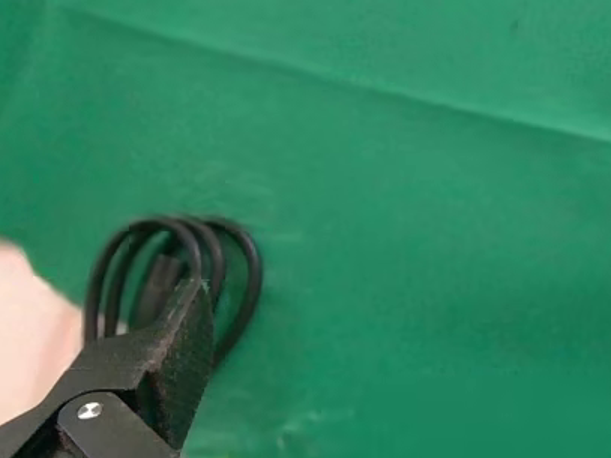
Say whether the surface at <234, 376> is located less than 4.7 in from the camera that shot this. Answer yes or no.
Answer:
No.
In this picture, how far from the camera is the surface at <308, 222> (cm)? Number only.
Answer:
28.9
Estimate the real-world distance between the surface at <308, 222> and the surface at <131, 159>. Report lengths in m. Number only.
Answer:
0.086
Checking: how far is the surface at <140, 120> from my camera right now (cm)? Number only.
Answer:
31.0
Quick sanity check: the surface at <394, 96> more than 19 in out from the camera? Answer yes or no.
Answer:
No.
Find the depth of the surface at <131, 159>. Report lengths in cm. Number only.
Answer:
30.8
